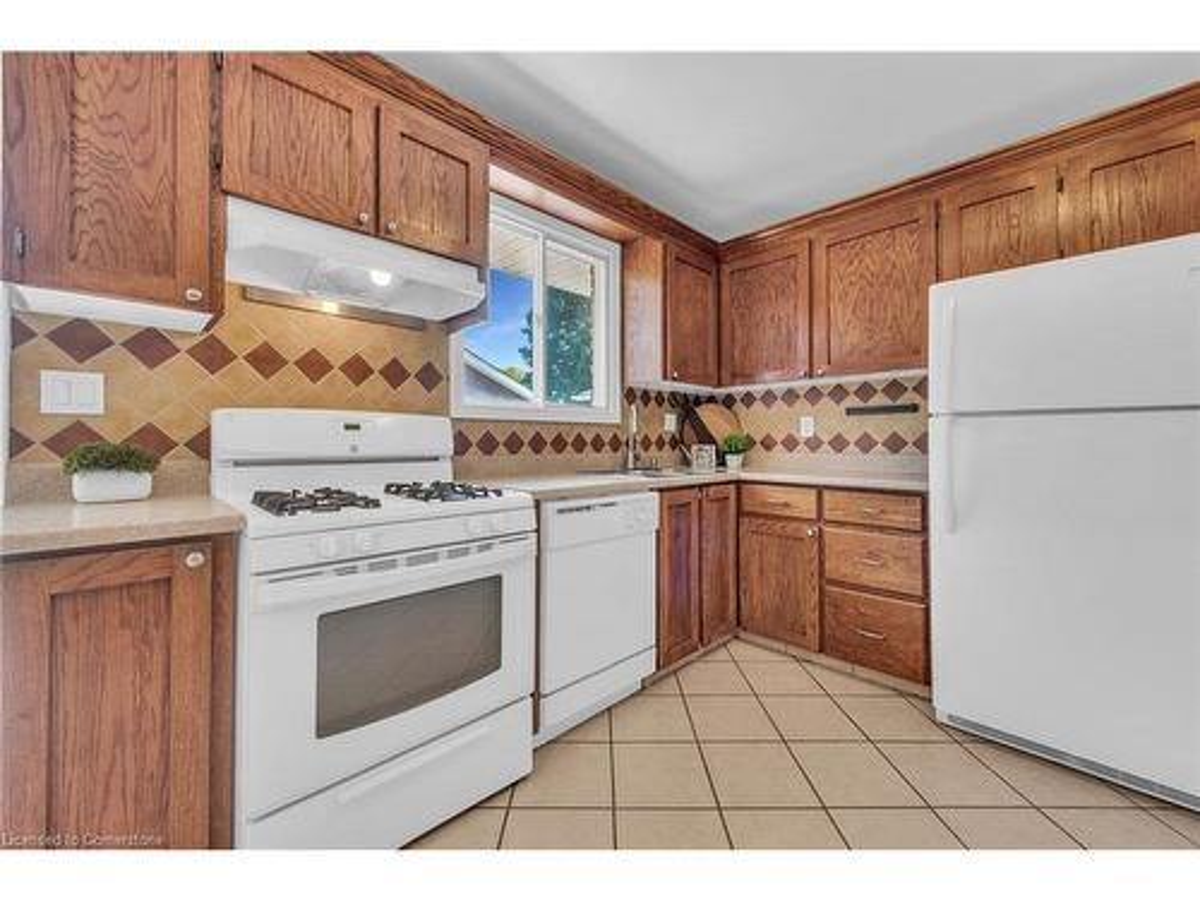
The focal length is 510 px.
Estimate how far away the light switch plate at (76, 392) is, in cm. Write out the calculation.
Edge pixels: (39, 392), (105, 392)
True span ≈ 17.7 cm
Span in pixels = 105 - 39 = 66 px
Depth = focal length · true span / span in pixels = 510 · 17.7 / 66 = 136.8 cm
